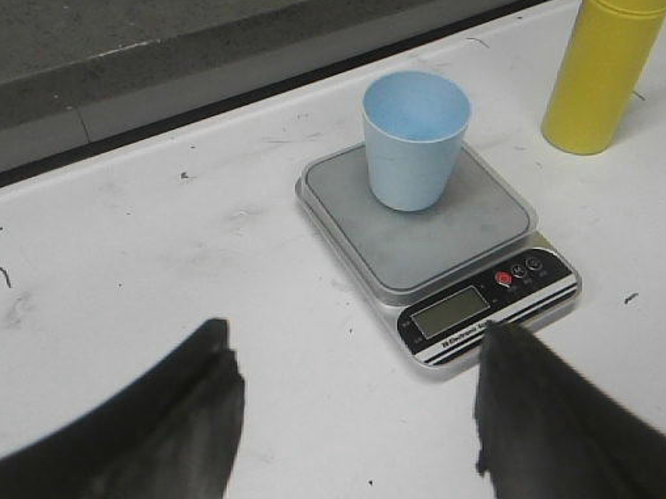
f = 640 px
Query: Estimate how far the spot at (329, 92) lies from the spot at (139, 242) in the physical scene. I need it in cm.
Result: Approx. 23.9 cm.
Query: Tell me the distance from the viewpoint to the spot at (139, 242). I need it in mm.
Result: Approx. 511 mm.
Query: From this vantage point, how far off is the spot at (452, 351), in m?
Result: Approx. 0.427 m.
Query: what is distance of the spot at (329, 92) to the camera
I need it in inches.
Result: Approx. 24.7 in.
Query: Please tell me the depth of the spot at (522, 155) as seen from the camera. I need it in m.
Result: Approx. 0.571 m.
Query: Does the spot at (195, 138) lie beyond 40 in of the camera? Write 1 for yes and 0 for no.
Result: 0
